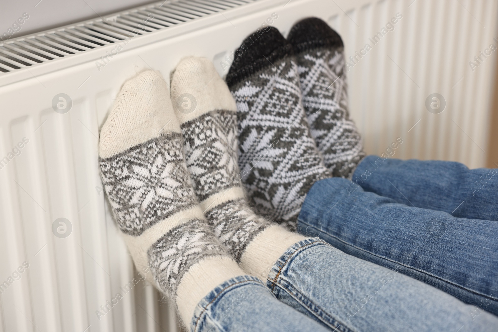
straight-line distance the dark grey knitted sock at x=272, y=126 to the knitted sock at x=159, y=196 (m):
0.197
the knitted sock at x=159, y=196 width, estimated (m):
0.091
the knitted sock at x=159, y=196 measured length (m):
0.275
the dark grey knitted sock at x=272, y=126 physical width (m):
0.088
